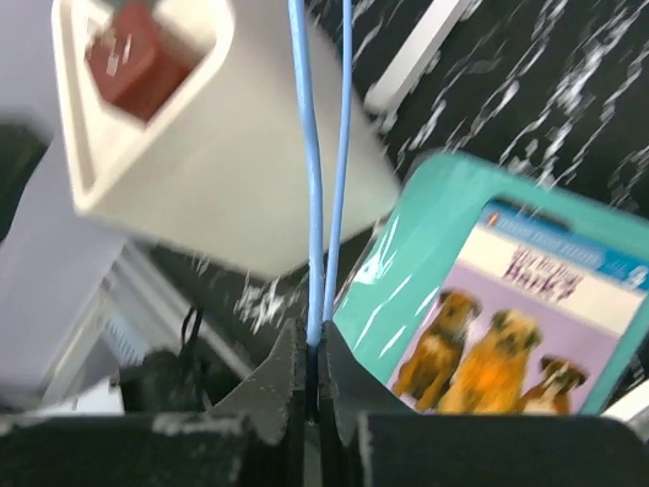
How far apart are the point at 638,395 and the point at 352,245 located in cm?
30.2

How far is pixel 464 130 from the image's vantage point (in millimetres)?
506

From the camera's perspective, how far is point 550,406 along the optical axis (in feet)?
1.29

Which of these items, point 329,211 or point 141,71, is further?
point 329,211

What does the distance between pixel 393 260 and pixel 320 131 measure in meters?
0.18

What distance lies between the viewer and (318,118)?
37.4 cm

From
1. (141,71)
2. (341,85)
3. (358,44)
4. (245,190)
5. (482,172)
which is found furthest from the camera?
(358,44)

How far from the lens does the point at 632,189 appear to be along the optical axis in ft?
1.36

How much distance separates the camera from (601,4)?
0.47 meters

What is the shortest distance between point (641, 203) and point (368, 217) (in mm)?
245

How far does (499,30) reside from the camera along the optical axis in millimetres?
518

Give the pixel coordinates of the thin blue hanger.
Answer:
[317,302]

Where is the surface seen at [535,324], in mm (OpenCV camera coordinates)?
(184, 71, 416)

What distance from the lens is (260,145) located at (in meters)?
0.36

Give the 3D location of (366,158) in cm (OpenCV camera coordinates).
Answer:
(3.9, -7.9, 45.5)

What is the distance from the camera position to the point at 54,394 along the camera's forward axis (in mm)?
713

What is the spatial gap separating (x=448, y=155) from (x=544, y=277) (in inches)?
6.28

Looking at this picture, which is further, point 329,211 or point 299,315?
point 299,315
